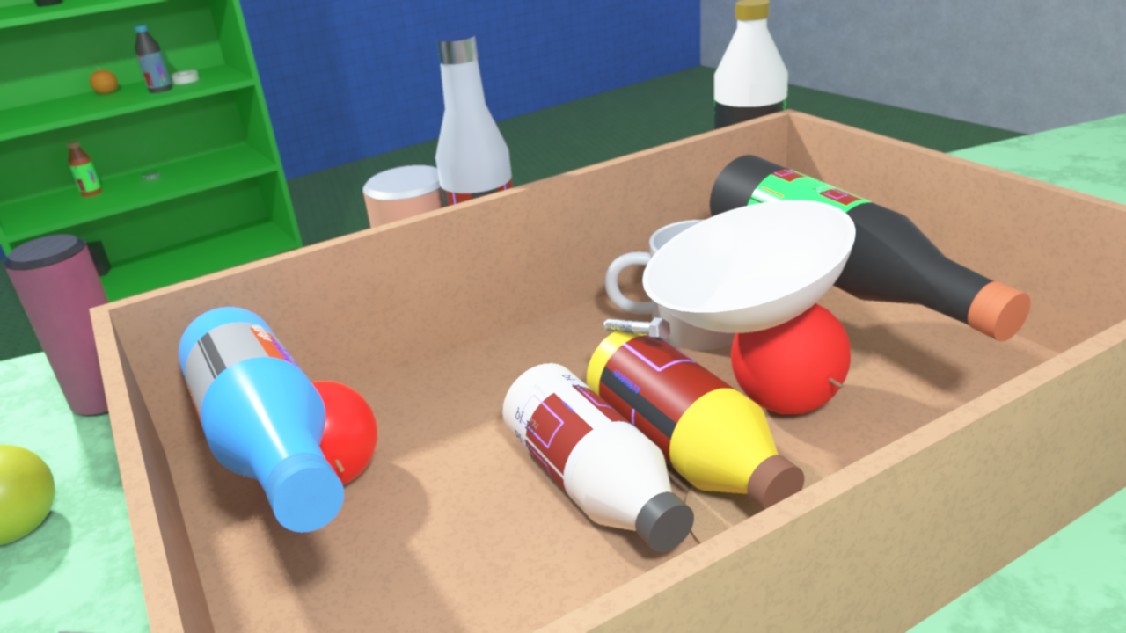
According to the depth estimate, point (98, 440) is 63.1 cm from the camera.
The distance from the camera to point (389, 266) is 63.6 cm.
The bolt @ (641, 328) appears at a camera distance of 54.7 cm.
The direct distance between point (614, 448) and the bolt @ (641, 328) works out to 9.9 cm.
